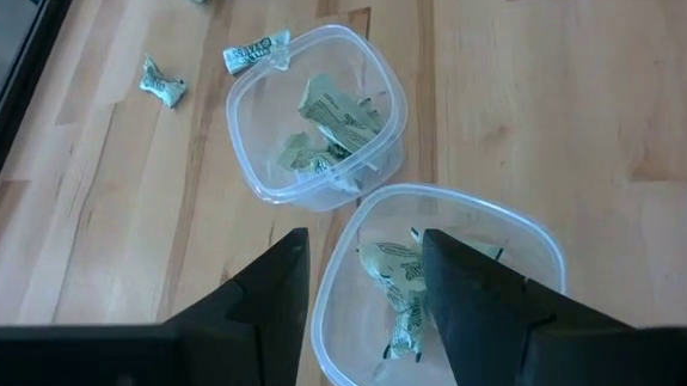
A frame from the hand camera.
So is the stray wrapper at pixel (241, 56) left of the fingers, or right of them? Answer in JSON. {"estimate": "left"}
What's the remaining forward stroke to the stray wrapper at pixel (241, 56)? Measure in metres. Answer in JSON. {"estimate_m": 0.205}
